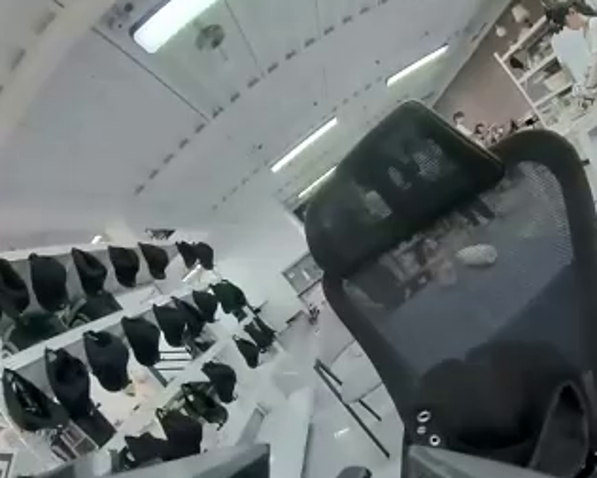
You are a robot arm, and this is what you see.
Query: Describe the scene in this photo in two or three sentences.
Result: The photo shows a bright indoor room with pale surfaces, seen at a tilted angle. A large dark mesh-backed seat is close to the camera on the right, and rows of dark shapes line long pale tables on the left. Shelves and people can be seen in the background at the upper right.
Query: Depth estimate for the chair at pixel (x=480, y=290), please. Roughly is fine. Tell me briefly.
Result: I'd estimate 0.4 m.
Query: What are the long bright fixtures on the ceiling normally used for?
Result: They are used to light up the room.
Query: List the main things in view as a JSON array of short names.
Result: ["black mesh office chair", "rows of dark chairs", "long pale tables", "ceiling lights", "shelves", "people"]
